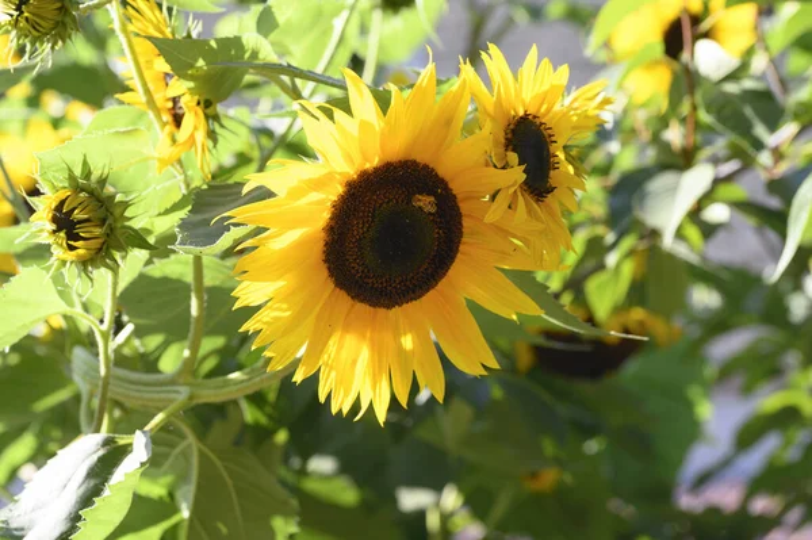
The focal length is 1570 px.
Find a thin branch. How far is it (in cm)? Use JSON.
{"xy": [689, 88], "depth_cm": 118.4}
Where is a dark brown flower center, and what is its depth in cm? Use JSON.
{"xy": [393, 234], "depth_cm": 84.8}
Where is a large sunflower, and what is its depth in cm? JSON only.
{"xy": [380, 248], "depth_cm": 85.1}
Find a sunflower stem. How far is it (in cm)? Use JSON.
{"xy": [106, 355], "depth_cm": 85.8}
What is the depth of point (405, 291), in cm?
86.0
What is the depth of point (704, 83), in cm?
119.3
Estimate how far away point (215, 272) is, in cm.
91.1
